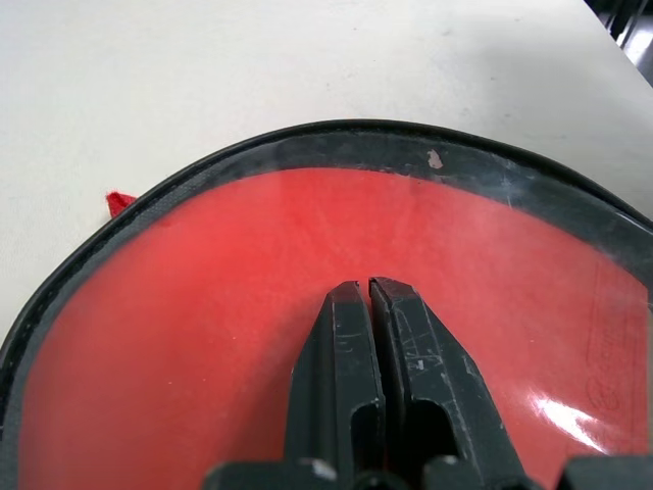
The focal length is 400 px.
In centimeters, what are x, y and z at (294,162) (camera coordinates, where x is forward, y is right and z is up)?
(14.5, -1.2, 3.1)

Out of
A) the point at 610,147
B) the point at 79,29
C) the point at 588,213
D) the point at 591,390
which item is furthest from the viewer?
the point at 79,29

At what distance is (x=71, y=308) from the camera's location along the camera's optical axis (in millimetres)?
109

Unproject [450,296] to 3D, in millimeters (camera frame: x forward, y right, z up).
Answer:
(113, 35, -14)

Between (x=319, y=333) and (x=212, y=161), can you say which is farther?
(x=212, y=161)

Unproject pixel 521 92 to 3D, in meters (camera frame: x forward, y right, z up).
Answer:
(0.225, 0.111, 0.088)

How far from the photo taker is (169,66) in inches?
9.12

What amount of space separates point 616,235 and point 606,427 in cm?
6.9

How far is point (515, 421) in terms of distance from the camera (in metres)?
0.092

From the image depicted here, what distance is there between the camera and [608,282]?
12.2 cm

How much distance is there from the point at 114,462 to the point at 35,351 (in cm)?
3.7

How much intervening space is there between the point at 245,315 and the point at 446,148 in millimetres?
96

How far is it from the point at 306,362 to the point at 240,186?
84 millimetres

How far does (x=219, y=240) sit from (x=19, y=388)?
0.061 meters

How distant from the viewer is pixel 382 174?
0.146 m

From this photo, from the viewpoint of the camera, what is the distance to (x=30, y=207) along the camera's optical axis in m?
0.155

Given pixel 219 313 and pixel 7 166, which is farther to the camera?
pixel 7 166

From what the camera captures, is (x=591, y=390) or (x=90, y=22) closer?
(x=591, y=390)

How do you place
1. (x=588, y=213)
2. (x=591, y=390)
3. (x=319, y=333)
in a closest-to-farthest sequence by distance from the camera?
(x=319, y=333), (x=591, y=390), (x=588, y=213)

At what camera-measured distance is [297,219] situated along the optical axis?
0.131m

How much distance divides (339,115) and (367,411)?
0.561ft

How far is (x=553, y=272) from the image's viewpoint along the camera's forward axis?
125mm

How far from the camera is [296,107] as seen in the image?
8.19 inches
